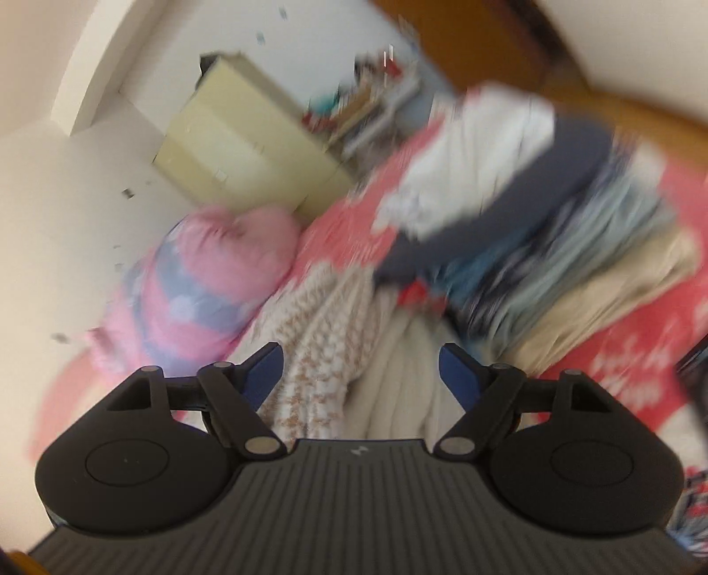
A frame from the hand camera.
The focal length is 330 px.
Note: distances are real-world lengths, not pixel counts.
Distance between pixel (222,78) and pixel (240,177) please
approximately 2.6 ft

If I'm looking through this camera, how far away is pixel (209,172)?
approximately 7.5 ft

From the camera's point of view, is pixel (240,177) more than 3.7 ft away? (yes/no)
yes

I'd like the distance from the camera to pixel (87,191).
approximately 5.6 ft

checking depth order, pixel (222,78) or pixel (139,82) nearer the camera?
pixel (222,78)

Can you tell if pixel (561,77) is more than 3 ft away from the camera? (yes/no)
yes

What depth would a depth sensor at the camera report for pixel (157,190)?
approximately 7.3 ft

